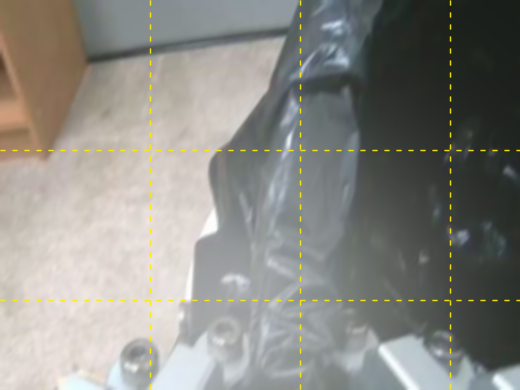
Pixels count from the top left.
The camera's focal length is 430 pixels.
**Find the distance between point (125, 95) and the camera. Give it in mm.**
857mm

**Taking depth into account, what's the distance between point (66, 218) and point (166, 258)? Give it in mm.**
194mm

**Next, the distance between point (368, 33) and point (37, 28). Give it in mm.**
826mm

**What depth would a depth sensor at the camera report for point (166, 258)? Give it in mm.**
553mm

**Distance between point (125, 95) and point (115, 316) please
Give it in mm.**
459mm

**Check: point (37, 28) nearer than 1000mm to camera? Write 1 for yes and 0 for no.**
1

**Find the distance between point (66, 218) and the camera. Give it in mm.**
626mm

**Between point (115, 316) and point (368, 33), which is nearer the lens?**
Point (368, 33)

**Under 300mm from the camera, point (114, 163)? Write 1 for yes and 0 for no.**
0

